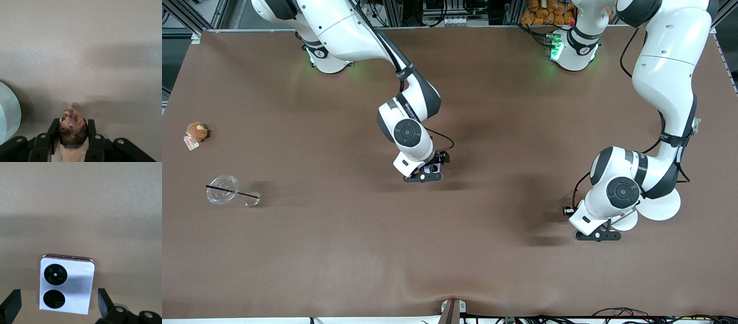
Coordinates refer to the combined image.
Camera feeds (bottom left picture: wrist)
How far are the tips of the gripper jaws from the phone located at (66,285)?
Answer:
Something like 1.6cm.
